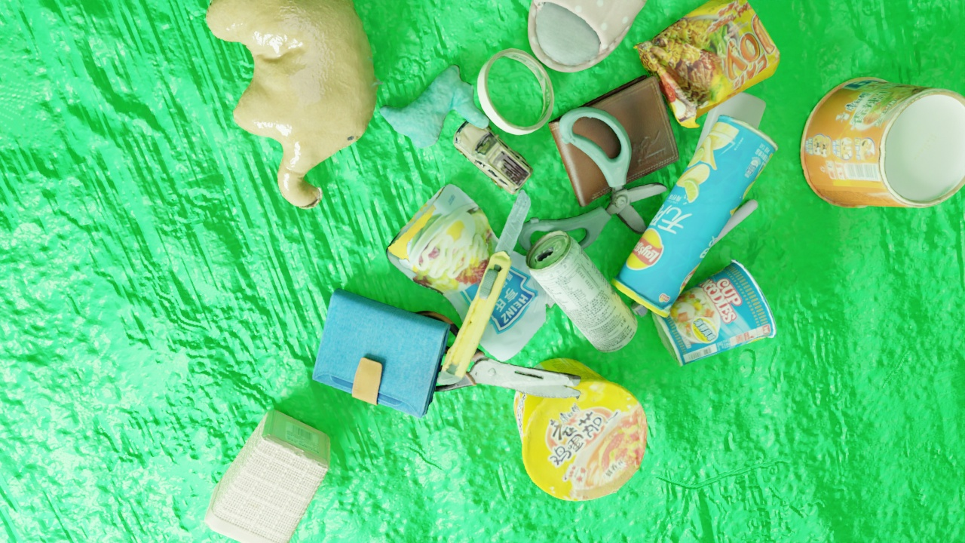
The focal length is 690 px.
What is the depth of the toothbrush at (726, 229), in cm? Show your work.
Opposite edges: (635, 314), (757, 201)
True size parallel to the image plane: about 19.2 cm
Apparent size = sqrt((757 - 635)^2 + (314 - 201)^2) = 166 px
Distance = focal length * true size / apparent size = 690 * 19.2 / 166 = 79.8 cm
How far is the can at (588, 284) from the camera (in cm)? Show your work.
Opposite edges: (538, 239), (627, 344)
True size parallel to the image plane: about 14.8 cm
Apparent size = sqrt((627 - 538)^2 + (344 - 239)^2) = 138 px
Distance = focal length * true size / apparent size = 690 * 14.8 / 138 = 74.0 cm
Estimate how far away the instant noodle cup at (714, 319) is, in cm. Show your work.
Opposite edges: (663, 344), (763, 294)
True size parallel to the image plane: about 12.6 cm
Apparent size = sqrt((763 - 663)^2 + (344 - 294)^2) = 112 px
Distance = focal length * true size / apparent size = 690 * 12.6 / 112 = 77.6 cm
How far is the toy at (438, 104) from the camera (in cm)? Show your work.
Opposite edges: (397, 132), (472, 87)
True size parallel to the image plane: about 8.9 cm
Apparent size = sqrt((472 - 397)^2 + (132 - 87)^2) = 87 px
Distance = focal length * true size / apparent size = 690 * 8.9 / 87 = 70.6 cm
